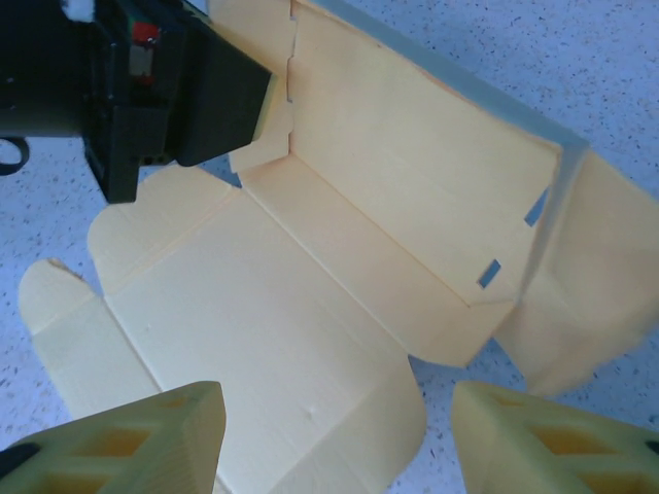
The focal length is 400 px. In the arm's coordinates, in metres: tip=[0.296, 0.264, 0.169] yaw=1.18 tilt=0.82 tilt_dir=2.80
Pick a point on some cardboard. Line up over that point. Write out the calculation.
Cardboard: at (392, 228)
Going straight down, the gripper lands at: (349, 402)
Error right in the picture ≈ 0.026 m
Error up in the picture ≈ 0.087 m
Picture right, in the arm's axes = (cos(yaw), sin(yaw)) = (cos(1.18), sin(1.18)) = (0.381, 0.925)
Picture up, in the arm's axes = (-sin(yaw), cos(yaw)) = (-0.925, 0.381)
Move = error right × picture right + error up × picture up = 0.026 × (0.381, 0.925) + 0.087 × (-0.925, 0.381) = (-0.071, 0.057) m
Goal = tip + move = (0.296, 0.264) + (-0.071, 0.057) = (0.225, 0.321) m
Length of the move = √((-0.071)² + 0.057²) = 0.091 m
Lined up already (within 0.02 m)? 0.091 ≥ 0.02, so no
